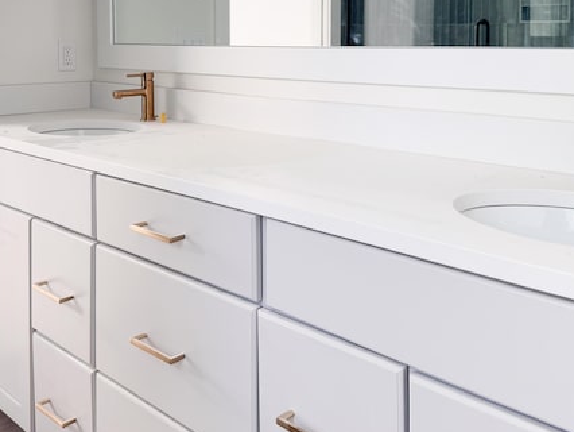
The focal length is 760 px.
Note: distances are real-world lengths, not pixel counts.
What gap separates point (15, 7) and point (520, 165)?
5.27ft

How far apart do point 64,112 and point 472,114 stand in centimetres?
140

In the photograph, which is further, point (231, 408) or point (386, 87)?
point (386, 87)

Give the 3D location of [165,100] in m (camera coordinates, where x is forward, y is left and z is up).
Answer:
(2.27, 0.36, 0.34)

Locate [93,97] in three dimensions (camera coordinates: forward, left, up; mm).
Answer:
(2507, 638, 389)

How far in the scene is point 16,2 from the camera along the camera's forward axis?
228 cm

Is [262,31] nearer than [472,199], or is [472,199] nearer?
[472,199]

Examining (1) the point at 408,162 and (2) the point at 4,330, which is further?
(2) the point at 4,330

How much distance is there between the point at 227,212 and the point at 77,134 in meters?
1.14

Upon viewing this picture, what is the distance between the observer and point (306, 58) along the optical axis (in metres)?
1.81

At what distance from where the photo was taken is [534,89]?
1389 millimetres

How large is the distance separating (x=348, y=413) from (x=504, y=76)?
2.37 feet

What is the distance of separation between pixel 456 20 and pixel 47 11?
4.62 feet

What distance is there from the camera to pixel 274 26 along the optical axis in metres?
1.89

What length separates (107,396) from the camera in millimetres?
1606

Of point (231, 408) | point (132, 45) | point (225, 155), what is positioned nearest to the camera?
point (231, 408)

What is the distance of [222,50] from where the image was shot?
2.05 metres

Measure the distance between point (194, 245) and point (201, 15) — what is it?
1.02m

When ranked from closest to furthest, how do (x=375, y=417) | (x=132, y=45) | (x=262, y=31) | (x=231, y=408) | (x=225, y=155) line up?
(x=375, y=417) → (x=231, y=408) → (x=225, y=155) → (x=262, y=31) → (x=132, y=45)

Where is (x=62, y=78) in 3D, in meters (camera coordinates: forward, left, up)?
(2.43, 0.72, 0.44)

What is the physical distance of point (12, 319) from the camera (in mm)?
1937

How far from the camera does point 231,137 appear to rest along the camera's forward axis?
74.1 inches

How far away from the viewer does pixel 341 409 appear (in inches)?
42.6
